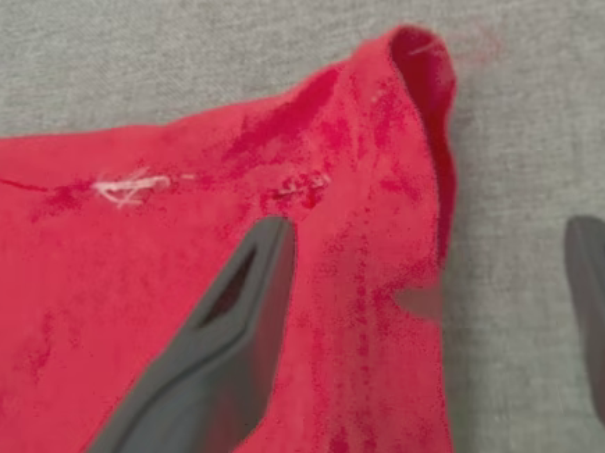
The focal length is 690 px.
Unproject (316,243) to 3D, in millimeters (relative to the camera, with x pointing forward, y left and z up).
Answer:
(135, -3, -3)

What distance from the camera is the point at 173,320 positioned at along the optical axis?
14.7 centimetres

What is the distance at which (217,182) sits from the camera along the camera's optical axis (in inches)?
6.08

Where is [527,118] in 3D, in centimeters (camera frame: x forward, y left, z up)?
(13.0, -4.5, 2.2)

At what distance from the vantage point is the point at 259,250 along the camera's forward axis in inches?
3.86

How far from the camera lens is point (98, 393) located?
14.9 cm

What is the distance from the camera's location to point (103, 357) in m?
0.151

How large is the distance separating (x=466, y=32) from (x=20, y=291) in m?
0.116

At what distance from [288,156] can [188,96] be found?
3.7 centimetres

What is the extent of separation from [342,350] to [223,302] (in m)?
0.042

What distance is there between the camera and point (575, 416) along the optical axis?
11.0 centimetres

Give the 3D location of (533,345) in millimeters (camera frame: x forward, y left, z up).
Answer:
(116, -41, -21)

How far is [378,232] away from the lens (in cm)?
12.9

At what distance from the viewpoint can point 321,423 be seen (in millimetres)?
125

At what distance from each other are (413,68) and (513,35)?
25mm

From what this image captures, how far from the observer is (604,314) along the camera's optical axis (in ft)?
0.263
